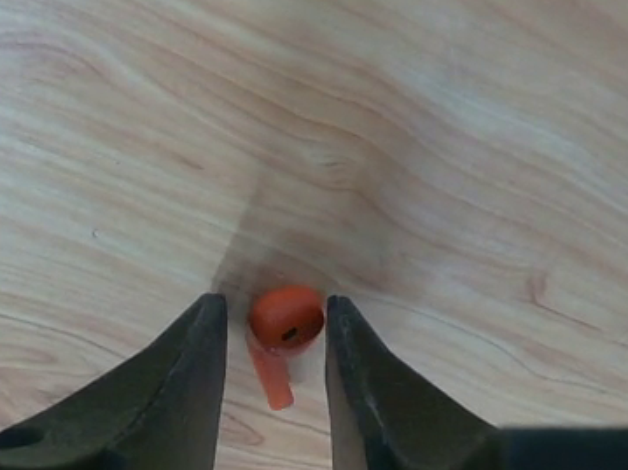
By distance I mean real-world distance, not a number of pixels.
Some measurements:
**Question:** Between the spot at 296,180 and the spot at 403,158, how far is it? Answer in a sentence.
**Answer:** The Euclidean distance from the spot at 403,158 to the spot at 296,180 measures 0.9 inches.

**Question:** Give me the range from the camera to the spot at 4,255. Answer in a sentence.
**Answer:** The z-distance from the camera to the spot at 4,255 is 5.6 inches.

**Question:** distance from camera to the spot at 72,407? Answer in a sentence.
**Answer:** The camera is separated from the spot at 72,407 by 3.4 inches.

